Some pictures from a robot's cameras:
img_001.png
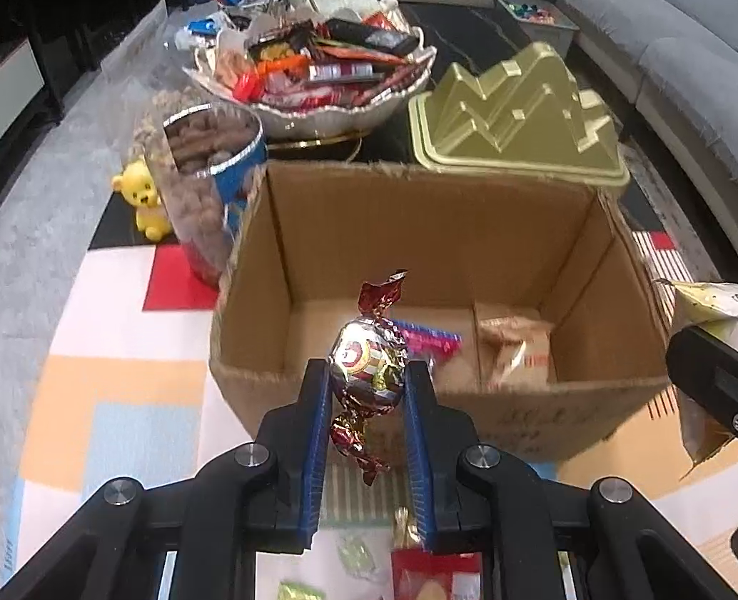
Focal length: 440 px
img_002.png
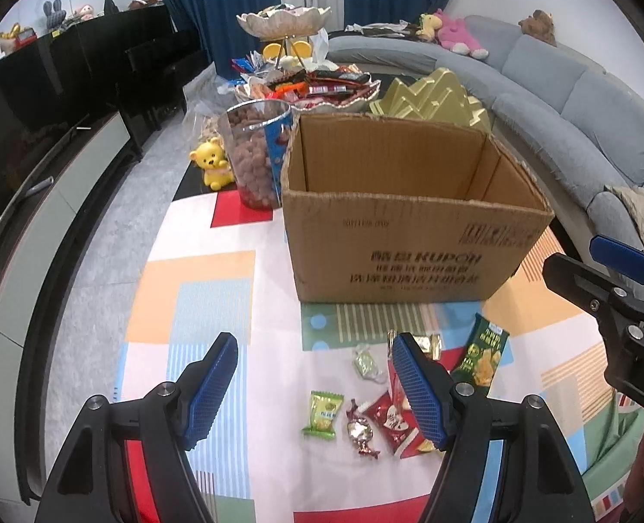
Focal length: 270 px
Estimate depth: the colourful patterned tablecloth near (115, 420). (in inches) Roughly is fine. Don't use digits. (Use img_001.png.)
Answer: Twelve inches
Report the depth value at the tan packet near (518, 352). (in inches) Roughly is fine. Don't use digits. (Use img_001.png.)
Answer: Twelve inches
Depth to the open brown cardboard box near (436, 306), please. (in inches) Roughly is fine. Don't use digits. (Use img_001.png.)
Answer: Fifteen inches
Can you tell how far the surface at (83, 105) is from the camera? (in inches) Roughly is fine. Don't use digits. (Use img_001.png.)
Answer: Fifty-four inches
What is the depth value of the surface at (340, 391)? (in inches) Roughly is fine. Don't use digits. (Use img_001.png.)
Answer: Four inches
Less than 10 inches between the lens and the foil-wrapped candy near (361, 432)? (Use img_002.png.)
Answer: Yes
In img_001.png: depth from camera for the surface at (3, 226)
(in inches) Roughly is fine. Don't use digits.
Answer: Thirty-nine inches
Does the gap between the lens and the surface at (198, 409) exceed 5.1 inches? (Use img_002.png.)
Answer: No
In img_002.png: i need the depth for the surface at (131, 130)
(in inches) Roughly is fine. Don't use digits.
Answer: Forty-six inches
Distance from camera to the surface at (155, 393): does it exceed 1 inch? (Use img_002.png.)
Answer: Yes
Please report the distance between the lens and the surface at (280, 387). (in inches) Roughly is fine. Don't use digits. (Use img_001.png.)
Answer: Seven inches
